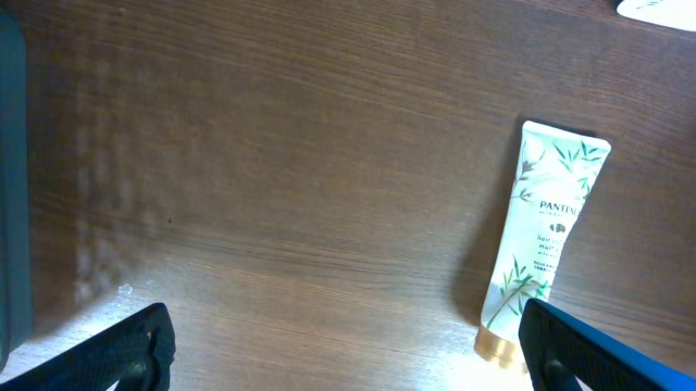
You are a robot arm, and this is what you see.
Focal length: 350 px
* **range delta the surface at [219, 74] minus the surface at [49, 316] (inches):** -1.8
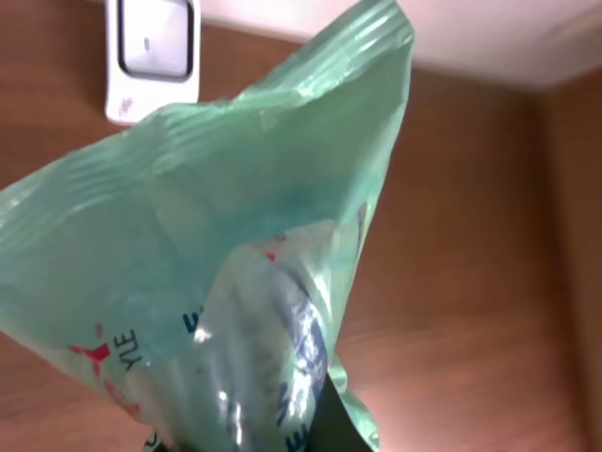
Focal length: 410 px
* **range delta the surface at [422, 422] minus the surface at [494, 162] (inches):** -6.6
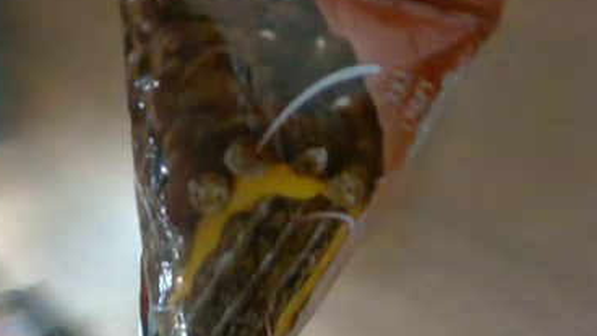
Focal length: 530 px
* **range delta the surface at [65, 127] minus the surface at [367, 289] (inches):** 7.1
